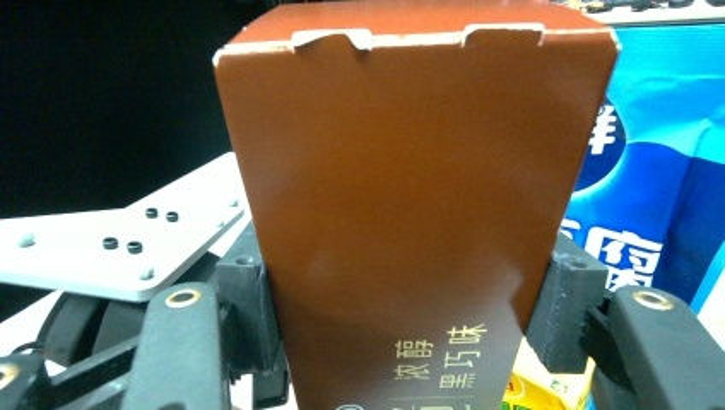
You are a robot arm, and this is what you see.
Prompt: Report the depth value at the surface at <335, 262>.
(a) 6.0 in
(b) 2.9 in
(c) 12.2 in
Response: b

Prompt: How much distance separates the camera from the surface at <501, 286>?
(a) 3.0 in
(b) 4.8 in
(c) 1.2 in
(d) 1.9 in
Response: a

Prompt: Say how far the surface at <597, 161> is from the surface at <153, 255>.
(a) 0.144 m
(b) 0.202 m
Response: b

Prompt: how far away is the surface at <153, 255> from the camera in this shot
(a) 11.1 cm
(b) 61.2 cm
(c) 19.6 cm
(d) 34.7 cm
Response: a

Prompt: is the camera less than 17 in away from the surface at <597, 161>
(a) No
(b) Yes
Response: b

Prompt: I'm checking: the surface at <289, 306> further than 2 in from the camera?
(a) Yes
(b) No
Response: a

